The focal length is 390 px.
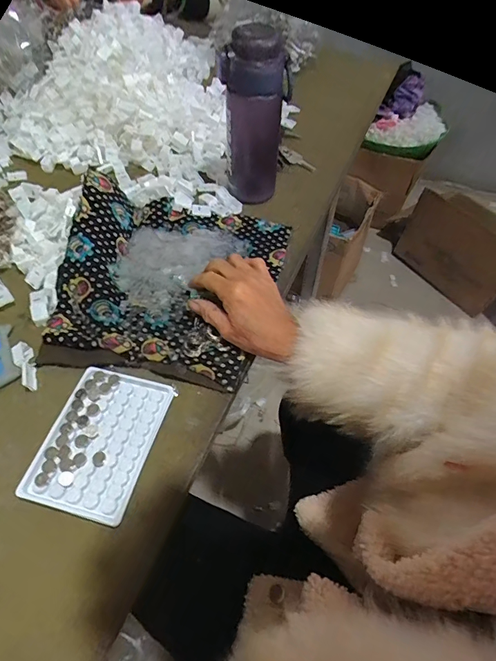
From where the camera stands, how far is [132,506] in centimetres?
33.5

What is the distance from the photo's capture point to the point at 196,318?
1.468 ft

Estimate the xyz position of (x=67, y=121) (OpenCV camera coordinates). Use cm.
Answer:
(-29.6, -34.2, 64.1)

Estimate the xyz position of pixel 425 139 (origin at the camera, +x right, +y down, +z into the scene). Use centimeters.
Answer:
(63.1, -67.8, 138.7)

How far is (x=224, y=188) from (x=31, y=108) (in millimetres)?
388

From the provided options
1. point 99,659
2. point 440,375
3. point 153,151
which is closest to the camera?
point 99,659

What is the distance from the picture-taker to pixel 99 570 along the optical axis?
0.314 metres

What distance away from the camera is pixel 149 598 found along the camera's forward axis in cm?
57.5

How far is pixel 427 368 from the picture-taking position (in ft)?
1.185

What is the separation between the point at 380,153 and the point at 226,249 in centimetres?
111.3

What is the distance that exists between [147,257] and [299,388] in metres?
0.264

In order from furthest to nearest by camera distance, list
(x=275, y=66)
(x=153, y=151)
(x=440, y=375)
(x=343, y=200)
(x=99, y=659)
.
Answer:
(x=343, y=200)
(x=153, y=151)
(x=275, y=66)
(x=440, y=375)
(x=99, y=659)

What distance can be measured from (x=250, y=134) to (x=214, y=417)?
377 millimetres

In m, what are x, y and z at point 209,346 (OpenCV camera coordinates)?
(-0.042, 0.018, 0.429)

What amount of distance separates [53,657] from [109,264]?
373 mm

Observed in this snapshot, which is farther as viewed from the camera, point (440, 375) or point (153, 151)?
point (153, 151)

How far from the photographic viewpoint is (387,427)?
14.66 inches

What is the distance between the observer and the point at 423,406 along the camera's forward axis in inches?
13.97

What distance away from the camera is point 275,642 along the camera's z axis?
0.264 m

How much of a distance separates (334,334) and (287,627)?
237 mm

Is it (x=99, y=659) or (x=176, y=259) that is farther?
(x=176, y=259)

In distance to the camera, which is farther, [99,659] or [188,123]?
[188,123]

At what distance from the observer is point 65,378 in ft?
1.339
